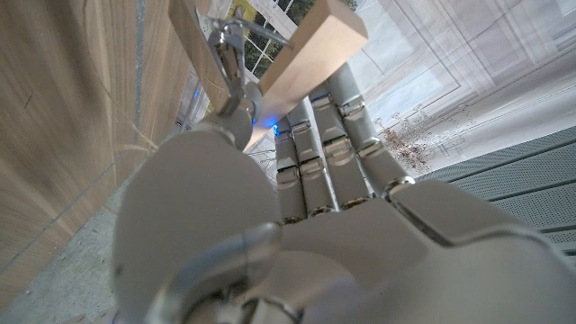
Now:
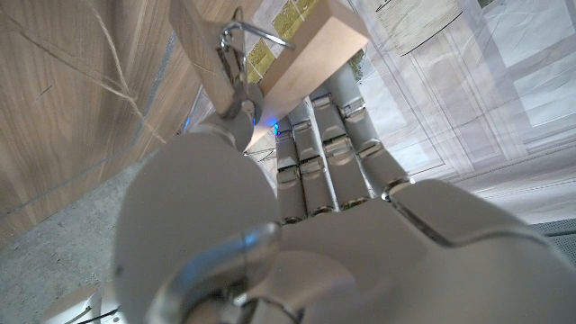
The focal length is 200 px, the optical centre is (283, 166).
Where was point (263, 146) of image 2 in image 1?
hidden
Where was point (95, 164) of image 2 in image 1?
[107, 168]
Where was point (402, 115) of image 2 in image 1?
[408, 41]
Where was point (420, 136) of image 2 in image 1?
[431, 60]
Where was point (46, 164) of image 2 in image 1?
[59, 177]
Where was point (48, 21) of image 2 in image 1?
out of view
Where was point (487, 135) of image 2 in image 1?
[509, 39]
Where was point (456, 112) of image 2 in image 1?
[471, 20]
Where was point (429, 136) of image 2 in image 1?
[441, 58]
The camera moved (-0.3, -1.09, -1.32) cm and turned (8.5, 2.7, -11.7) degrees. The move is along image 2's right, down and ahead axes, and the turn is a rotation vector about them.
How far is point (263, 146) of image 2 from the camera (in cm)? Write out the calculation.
Match in image 1: hidden, so can't triangulate
Depth ~ 77.0 cm
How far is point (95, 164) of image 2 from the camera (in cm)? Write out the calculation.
Match in image 1: (107, 168)
Lens distortion: small
Without the rotation = (107, 168) rotated by (-8.5, -2.7, 11.7) degrees = (90, 160)
Parallax in x = 90 - 95 = -5 px, too small to triangulate
Depth ~ 56.6 cm
